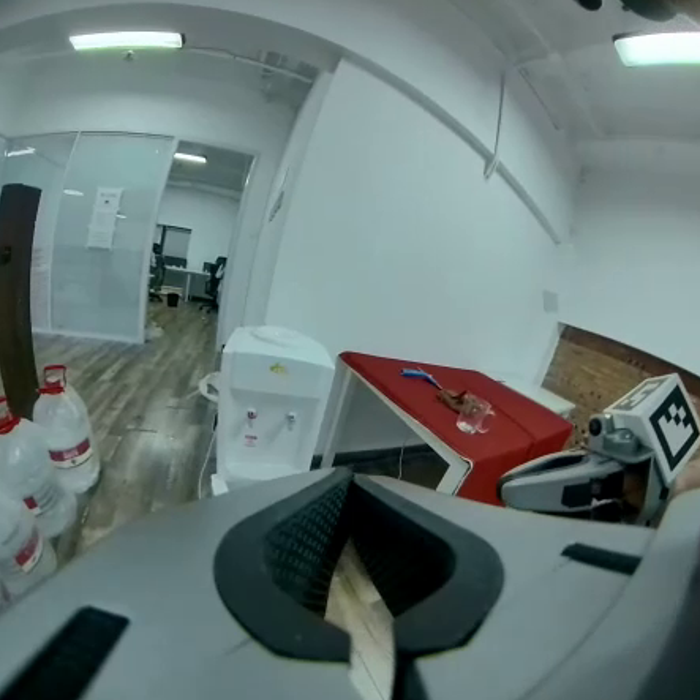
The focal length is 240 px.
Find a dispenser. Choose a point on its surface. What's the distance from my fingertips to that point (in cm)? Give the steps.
Where the fingertips would meet: at (365, 472), depth ~ 11.0 cm
Dispenser: at (266, 403), depth ~ 61.6 cm
Ahead = object depth - fingertip depth = 61.6 - 11.0 = 50.6 cm
Right of the fingertips ~ -23.1 cm
Down from the fingertips ~ 5.4 cm
Distance = sqrt(ahead**2 + right**2 + down**2) = sqrt(50.6**2 + (-23.1)**2 + 5.4**2) = 55.9 cm
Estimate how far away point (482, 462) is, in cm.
52.5
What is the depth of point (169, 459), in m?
1.075
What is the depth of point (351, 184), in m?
0.862
